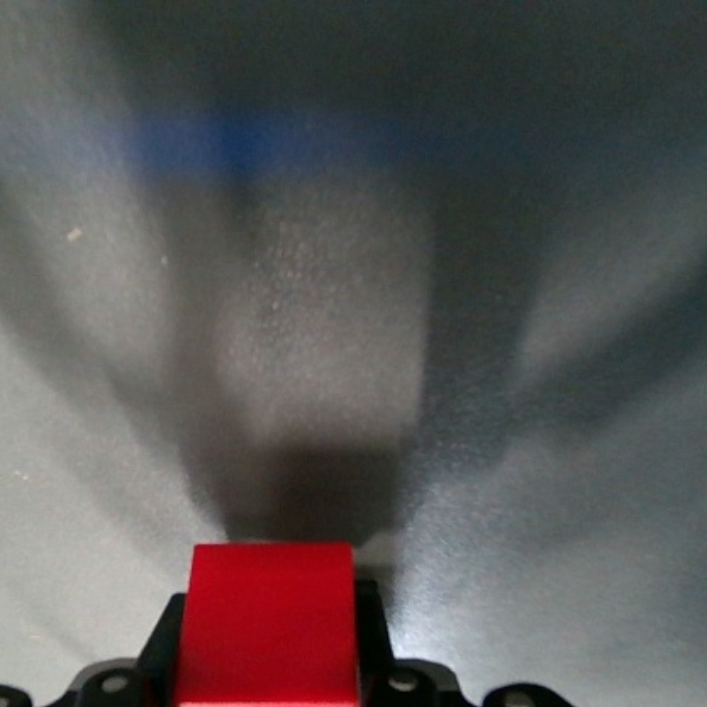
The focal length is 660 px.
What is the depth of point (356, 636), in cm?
13.6
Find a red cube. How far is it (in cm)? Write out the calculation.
Location: (268, 645)
Edges: (180, 649), (356, 649)
Span in pixels = 356 − 180 = 176 px
Physical span ≈ 3.4 cm
Depth = focal length × physical span ÷ span in pixels = 660 × 3.4 ÷ 176 = 12.8 cm
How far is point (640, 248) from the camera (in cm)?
8.9
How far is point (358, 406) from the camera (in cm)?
11.8
